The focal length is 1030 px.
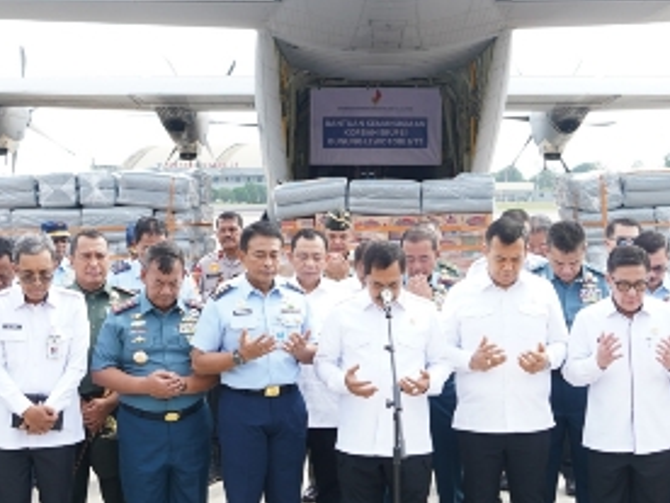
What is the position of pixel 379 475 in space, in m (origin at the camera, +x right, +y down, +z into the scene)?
(0.19, 0.93, 4.39)

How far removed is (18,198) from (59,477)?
5.62 metres

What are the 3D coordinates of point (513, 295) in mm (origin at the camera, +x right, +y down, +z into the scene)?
(775, 191, 4467)

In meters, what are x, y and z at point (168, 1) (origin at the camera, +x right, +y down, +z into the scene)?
(-1.23, -1.86, 7.73)

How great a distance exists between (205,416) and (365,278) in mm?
929

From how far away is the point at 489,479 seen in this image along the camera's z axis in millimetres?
4427

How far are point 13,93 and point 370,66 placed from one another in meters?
9.27

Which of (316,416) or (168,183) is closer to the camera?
(316,416)

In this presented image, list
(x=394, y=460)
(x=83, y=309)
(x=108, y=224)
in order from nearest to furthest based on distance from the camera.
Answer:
(x=394, y=460) < (x=83, y=309) < (x=108, y=224)

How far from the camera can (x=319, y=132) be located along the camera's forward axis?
11.2m

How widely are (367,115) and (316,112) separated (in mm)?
550

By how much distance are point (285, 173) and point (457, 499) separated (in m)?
6.15

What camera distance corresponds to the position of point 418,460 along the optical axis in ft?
14.4

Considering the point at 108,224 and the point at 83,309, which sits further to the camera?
the point at 108,224

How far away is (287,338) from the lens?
450cm

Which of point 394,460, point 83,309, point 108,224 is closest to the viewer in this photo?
point 394,460

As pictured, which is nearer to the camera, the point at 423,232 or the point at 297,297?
the point at 297,297

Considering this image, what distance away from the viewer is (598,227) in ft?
29.8

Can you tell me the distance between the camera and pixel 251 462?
4498 mm

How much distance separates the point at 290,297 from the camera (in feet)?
15.0

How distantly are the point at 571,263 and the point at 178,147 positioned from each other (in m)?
16.2

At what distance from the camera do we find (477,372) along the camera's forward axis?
443 cm

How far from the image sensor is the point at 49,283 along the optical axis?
4683 millimetres
